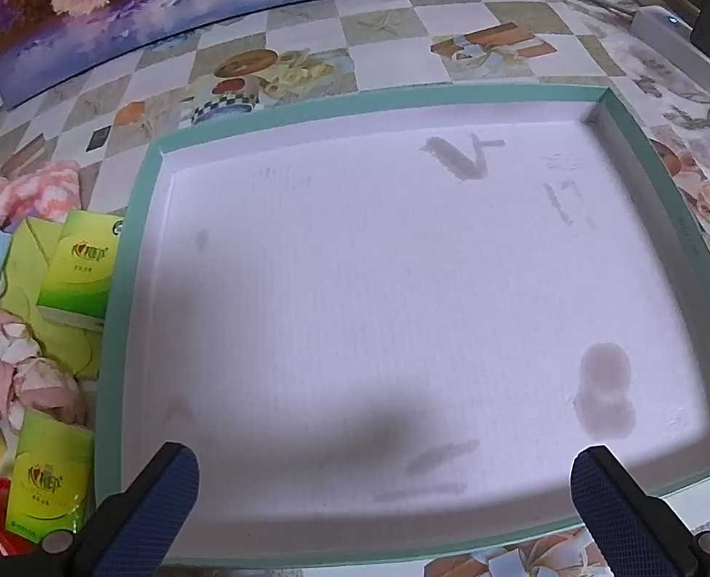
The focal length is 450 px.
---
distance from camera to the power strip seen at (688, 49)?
approximately 0.274m
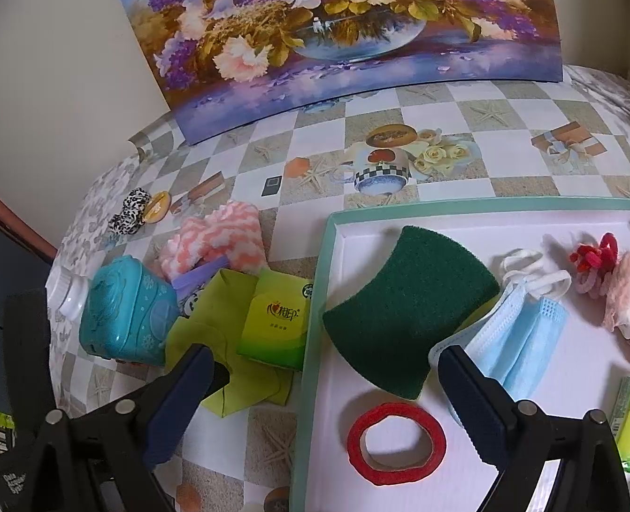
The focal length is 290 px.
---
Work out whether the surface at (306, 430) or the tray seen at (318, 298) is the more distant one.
the tray seen at (318, 298)
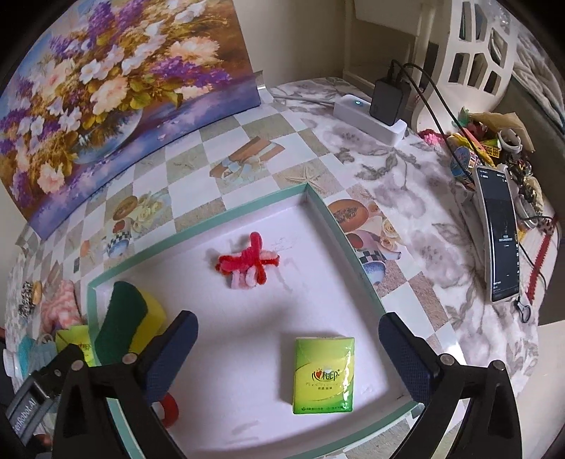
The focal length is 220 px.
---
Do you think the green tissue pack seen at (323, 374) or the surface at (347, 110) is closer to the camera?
the green tissue pack seen at (323, 374)
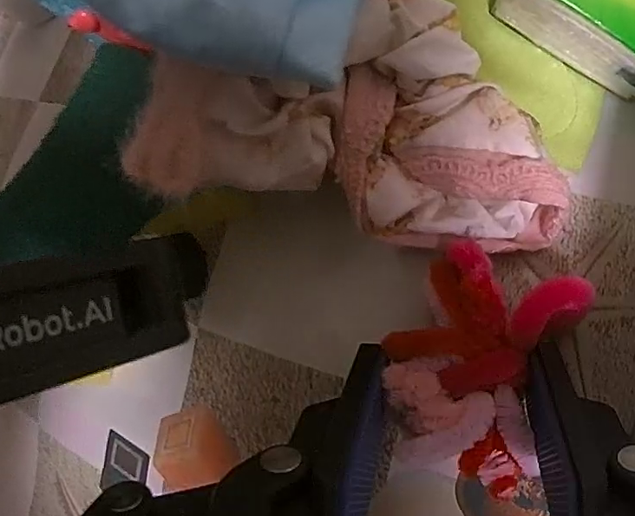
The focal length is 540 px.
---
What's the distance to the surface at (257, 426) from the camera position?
approximately 0.146m
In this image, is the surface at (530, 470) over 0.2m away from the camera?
no
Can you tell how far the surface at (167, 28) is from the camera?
approximately 0.077m
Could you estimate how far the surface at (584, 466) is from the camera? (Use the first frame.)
approximately 0.089m
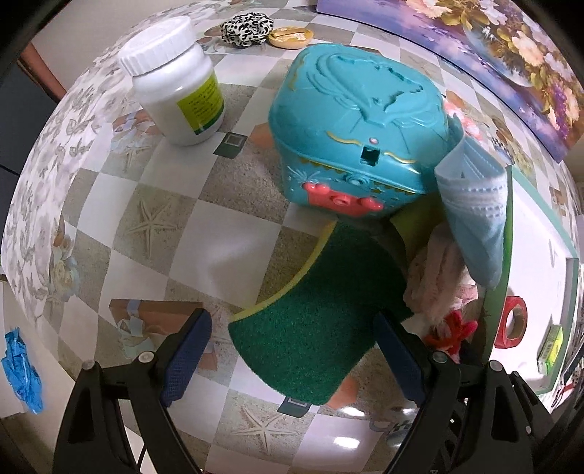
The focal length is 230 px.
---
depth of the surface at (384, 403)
approximately 0.133m
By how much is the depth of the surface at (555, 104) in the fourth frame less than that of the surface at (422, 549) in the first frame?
0.025m
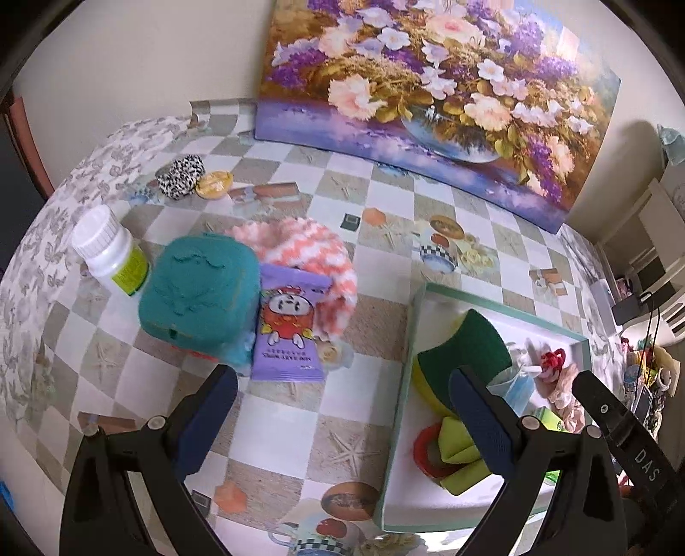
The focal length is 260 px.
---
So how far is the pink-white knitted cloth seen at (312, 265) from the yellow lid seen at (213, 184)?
approximately 0.198m
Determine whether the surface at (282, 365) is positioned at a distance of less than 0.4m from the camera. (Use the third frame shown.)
yes
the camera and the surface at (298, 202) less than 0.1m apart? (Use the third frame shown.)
no
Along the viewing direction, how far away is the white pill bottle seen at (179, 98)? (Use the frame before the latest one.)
approximately 0.108m
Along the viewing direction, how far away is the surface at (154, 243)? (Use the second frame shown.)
approximately 0.337m
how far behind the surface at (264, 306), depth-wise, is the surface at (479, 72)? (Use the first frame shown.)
approximately 0.078m
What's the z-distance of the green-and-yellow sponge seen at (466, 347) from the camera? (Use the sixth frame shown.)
approximately 0.215m
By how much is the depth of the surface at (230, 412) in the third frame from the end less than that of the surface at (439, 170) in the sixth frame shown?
0.215m
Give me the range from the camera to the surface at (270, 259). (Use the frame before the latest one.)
approximately 0.148m
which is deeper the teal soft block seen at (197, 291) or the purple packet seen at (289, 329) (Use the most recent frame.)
the purple packet
